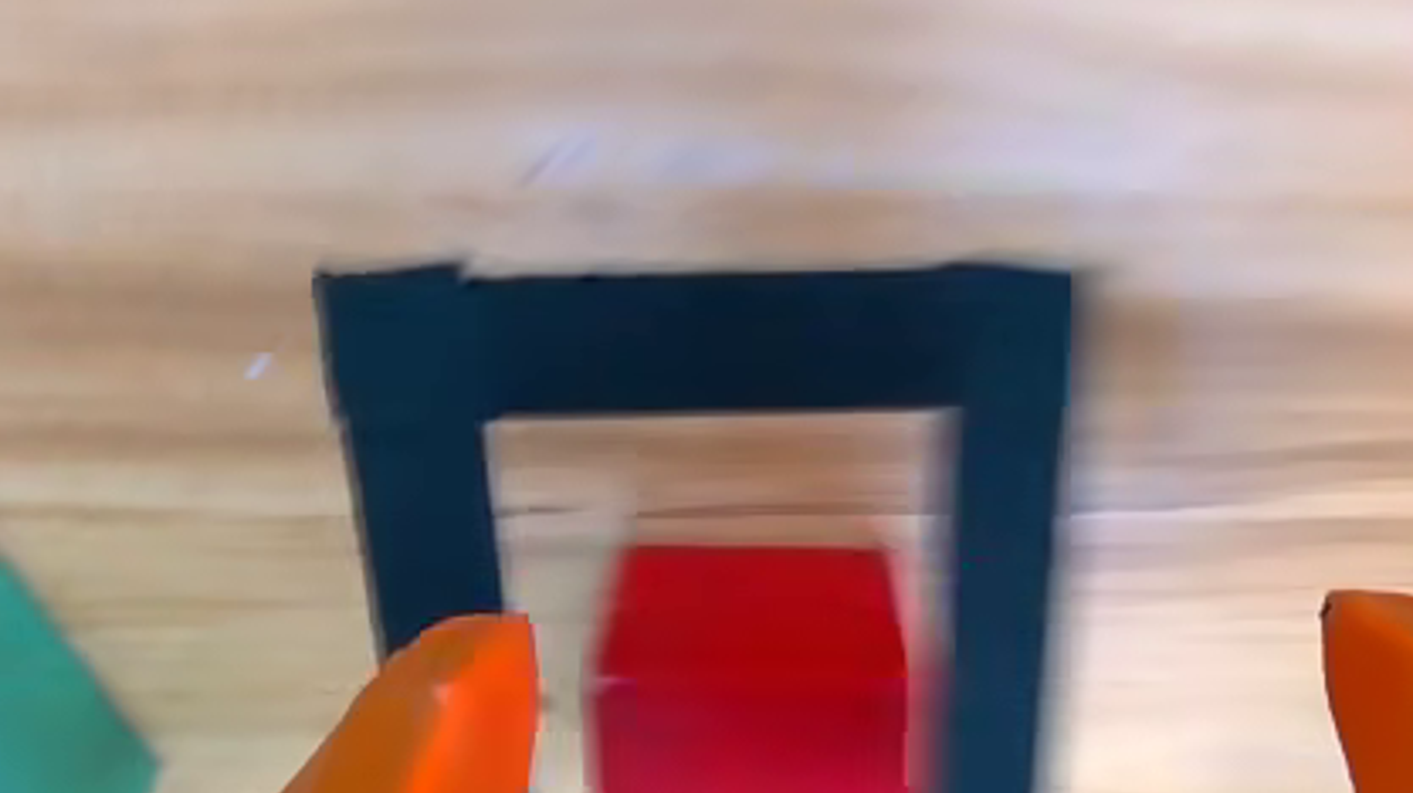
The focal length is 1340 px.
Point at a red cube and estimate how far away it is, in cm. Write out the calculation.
Location: (757, 740)
Endpoints: (594, 745), (906, 745)
Apparent span = 906 - 594 = 312 px
Actual span ~ 3.7 cm
Distance from the camera = focal length * actual span / apparent span = 1340 * 3.7 / 312 = 15.9 cm
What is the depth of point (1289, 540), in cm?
19.6
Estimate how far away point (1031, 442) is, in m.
0.19
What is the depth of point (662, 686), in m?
0.16
